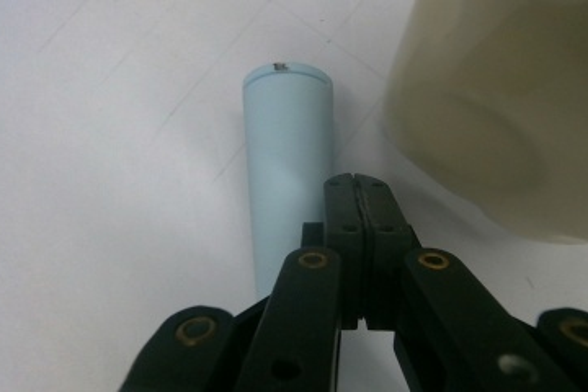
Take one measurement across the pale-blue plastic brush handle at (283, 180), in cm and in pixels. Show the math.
Actual span ≈ 2.1 cm
Opposite edges: (249, 180), (324, 180)
Span in pixels = 324 − 249 = 75 px
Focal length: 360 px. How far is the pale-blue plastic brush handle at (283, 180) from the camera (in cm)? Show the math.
Distance from the camera = focal length × actual span / span in pixels = 360 × 2.1 / 75 = 10.1 cm
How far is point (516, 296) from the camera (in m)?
0.13
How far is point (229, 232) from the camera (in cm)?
13.1
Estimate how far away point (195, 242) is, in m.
0.13
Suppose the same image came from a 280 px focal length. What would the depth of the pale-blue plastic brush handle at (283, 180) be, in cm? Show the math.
Distance from the camera = focal length × actual span / span in pixels = 280 × 2.1 / 75 = 7.8 cm
